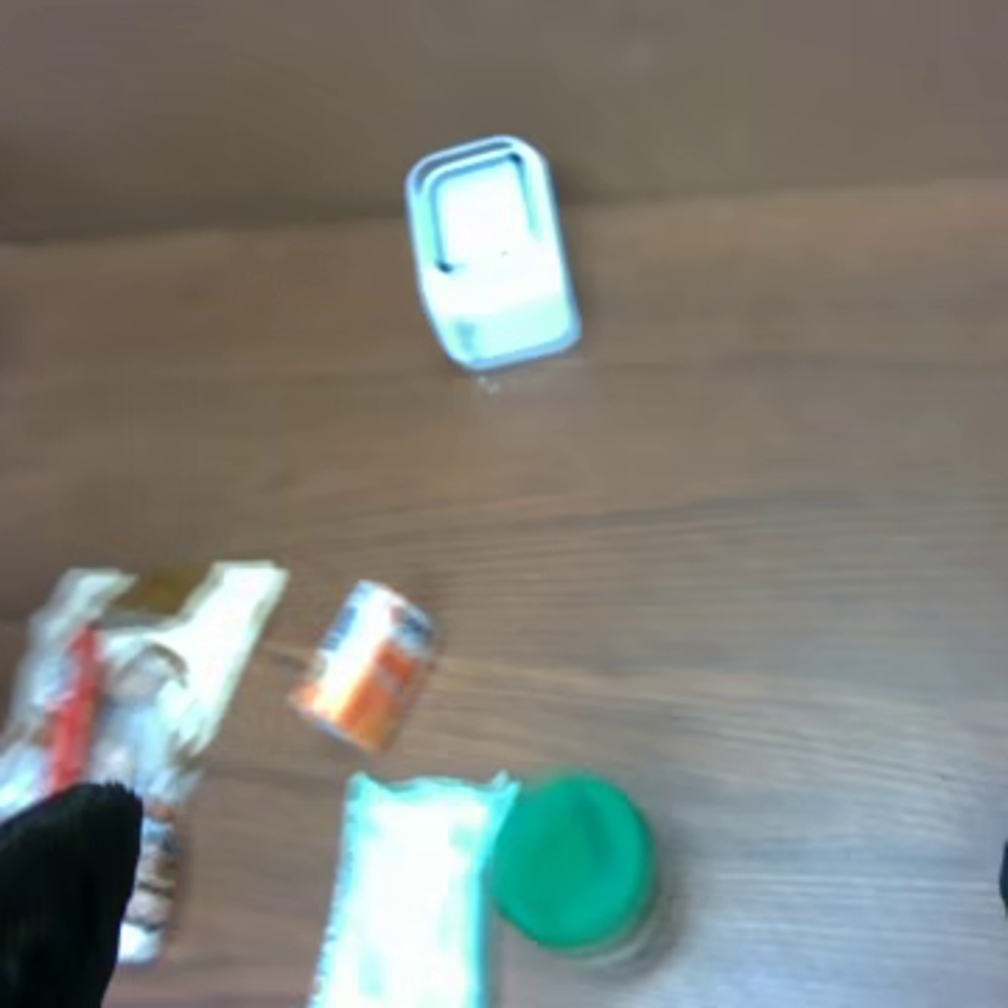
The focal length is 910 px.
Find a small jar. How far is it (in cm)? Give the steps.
Pixel: (572, 858)
Edge pixels: (488, 885), (656, 859)
Size in the image = √((656 - 488)² + (885 - 859)²) = 170 px
True size ≈ 6.6 cm
Depth = focal length × true size / size in the image = 910 × 6.6 / 170 = 35.3 cm
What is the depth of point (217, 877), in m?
0.47
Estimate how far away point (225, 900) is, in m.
0.46
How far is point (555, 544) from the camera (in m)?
0.53
